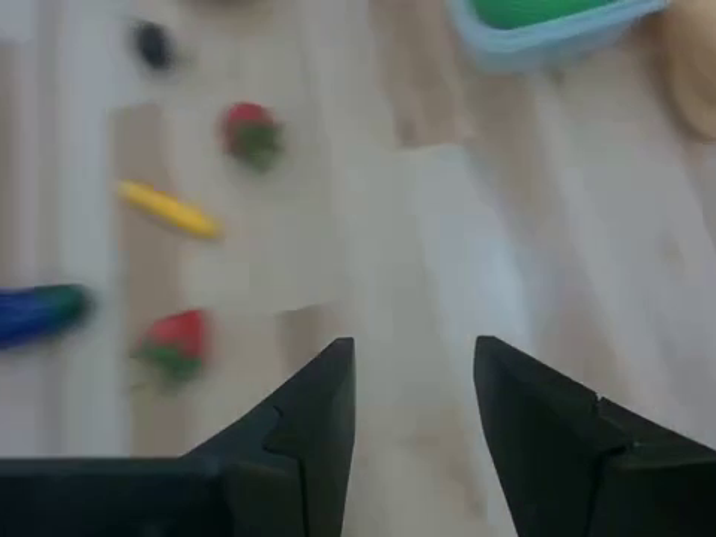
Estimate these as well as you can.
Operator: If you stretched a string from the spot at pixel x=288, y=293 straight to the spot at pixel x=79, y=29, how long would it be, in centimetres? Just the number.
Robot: 23.9
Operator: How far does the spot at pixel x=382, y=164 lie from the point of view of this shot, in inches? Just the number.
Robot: 11.2
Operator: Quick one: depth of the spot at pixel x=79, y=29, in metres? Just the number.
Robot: 0.331
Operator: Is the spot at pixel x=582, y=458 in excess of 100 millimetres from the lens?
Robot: no
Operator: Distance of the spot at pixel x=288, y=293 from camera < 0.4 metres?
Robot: yes
